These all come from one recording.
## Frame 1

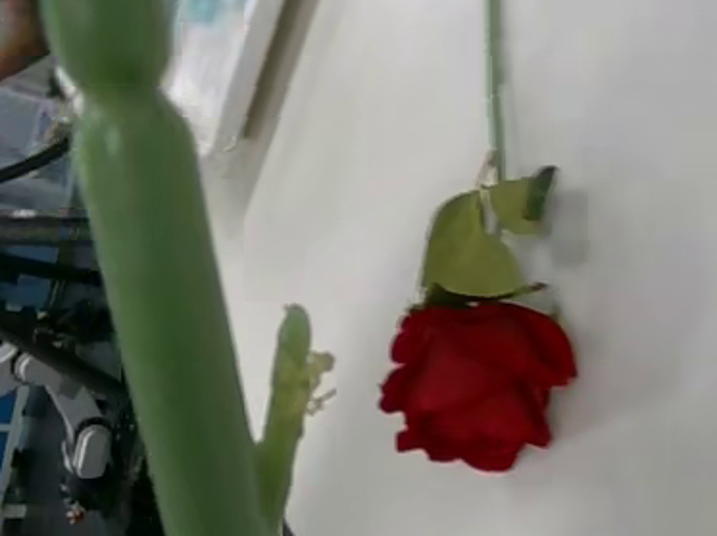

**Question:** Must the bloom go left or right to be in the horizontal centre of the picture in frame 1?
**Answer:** Left

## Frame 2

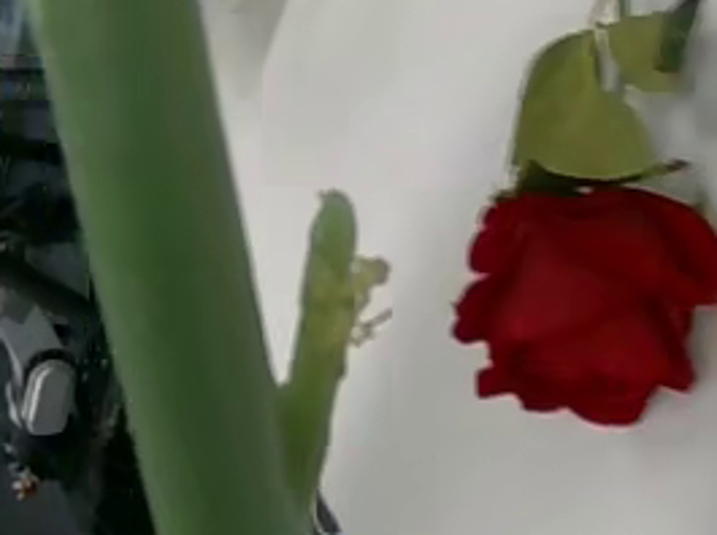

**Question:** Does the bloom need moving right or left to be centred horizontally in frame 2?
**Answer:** Left

